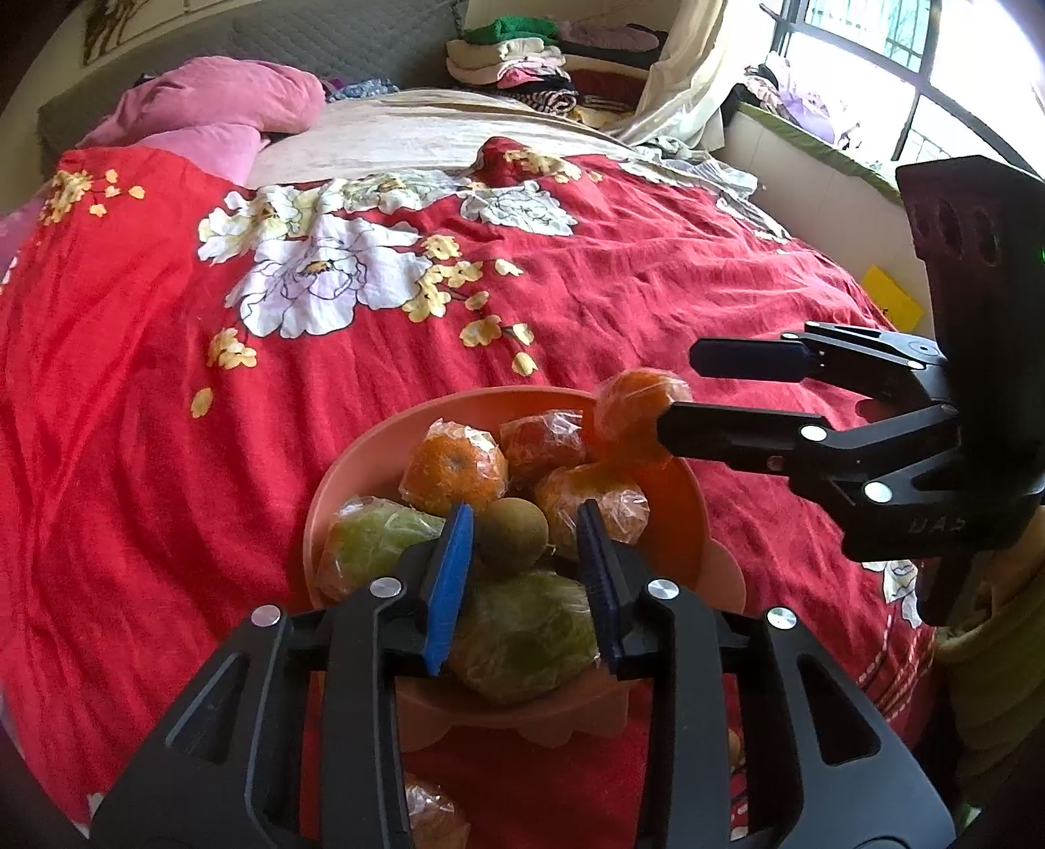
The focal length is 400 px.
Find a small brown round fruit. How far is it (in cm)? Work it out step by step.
Pixel: (513, 535)
Opposite edges: (511, 497), (511, 576)
Size in the image = 576 - 497 = 79 px
Physical size ≈ 2.6 cm
Distance from the camera = focal length · physical size / size in the image = 400 · 2.6 / 79 = 13.2 cm
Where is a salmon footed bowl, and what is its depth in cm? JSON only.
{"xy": [366, 457], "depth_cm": 15.2}
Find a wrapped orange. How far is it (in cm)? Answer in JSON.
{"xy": [637, 411], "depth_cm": 13.3}
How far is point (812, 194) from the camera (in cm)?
112.8
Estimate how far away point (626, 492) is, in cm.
14.6
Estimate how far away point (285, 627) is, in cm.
6.2
